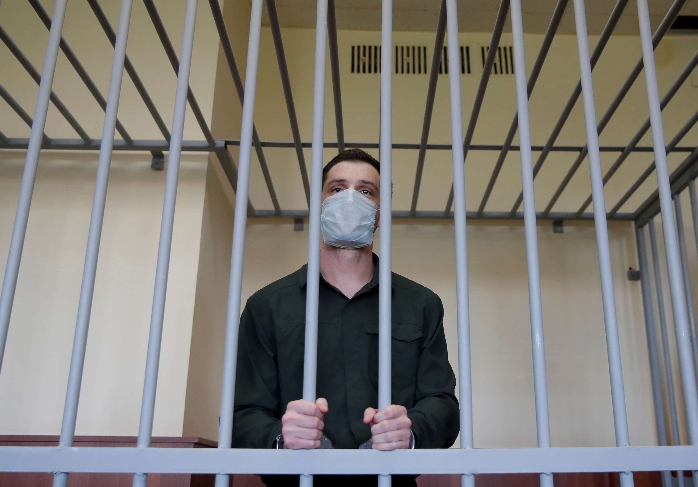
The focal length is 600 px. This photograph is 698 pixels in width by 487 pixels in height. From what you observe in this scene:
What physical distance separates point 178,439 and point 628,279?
2.26 m

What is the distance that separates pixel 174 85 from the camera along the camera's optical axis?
260 cm

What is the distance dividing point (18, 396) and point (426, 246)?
1.90 metres

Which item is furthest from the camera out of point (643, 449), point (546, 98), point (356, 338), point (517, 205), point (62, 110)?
point (546, 98)

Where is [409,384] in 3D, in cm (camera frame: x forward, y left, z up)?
(153, -15, -36)

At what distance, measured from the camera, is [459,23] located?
11.7 ft

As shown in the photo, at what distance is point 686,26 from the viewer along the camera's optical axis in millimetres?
3469

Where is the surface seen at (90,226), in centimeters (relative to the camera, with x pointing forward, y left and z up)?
(110, 47, 3)

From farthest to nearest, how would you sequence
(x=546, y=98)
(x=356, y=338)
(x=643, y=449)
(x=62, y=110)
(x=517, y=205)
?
1. (x=546, y=98)
2. (x=517, y=205)
3. (x=62, y=110)
4. (x=356, y=338)
5. (x=643, y=449)

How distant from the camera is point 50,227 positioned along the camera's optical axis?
241cm

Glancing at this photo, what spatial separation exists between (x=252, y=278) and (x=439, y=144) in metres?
1.18

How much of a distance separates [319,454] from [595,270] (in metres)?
2.43

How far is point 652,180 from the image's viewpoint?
10.5 feet

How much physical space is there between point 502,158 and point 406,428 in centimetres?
158

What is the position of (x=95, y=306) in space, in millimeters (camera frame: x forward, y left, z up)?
(2307, 975, -242)

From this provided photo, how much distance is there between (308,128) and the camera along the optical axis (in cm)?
333

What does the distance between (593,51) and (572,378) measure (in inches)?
68.6

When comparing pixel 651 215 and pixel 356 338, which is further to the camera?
pixel 651 215

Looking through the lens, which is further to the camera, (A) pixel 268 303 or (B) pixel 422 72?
(B) pixel 422 72

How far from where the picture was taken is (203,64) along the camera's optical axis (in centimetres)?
262

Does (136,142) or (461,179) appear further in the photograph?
(136,142)

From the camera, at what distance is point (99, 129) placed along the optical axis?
2.53 meters

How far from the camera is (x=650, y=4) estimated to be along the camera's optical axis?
339 centimetres
